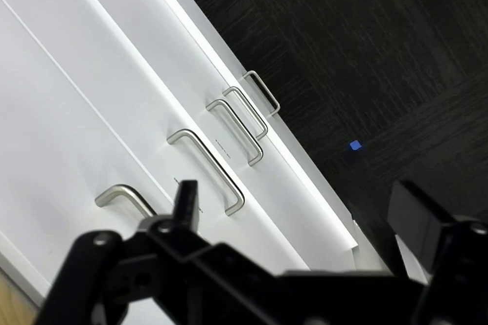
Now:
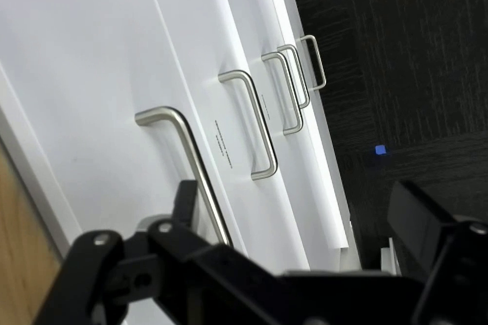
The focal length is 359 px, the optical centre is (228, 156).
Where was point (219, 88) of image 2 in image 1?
[171, 149]
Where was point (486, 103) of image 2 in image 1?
[428, 72]
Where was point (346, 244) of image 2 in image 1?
[355, 243]
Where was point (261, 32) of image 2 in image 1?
[200, 86]
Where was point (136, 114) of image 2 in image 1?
[95, 199]
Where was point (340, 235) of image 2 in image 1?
[346, 236]
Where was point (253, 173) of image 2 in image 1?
[227, 209]
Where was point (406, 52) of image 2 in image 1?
[342, 54]
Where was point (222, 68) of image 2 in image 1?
[169, 132]
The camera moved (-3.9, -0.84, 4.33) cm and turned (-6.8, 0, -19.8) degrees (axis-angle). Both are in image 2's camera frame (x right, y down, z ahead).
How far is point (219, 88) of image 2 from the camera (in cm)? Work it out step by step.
In image 1: (171, 149)
Lens distortion: small
With the camera's turn undone = (171, 149) rotated by (6.8, 0, 19.8) degrees = (183, 88)
Shift in x = 183 - 219 = -36 px
Pixels from centre = 183 - 228 = -45 px
Depth = (focal length · move right - pixels from centre · move ahead) / shift = (359 · (-3.9) - (-45) · 4.33) / (-36) = (-1400.1 - (-194.85)) / (-36) = -1205.25 / (-36) = 33.5 cm
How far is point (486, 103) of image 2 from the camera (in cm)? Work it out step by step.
In image 1: (428, 72)
Lens distortion: small
With the camera's turn undone = (428, 72) rotated by (6.8, 0, 19.8) degrees = (457, 102)
Shift in x = 457 - 486 = -29 px
Pixels from centre = 457 - 228 = 229 px
Depth = (focal length · move right - pixels from centre · move ahead) / shift = (359 · (-3.9) - 229 · 4.33) / (-29) = (-1400.1 - 991.57) / (-29) = -2391.67 / (-29) = 82.5 cm
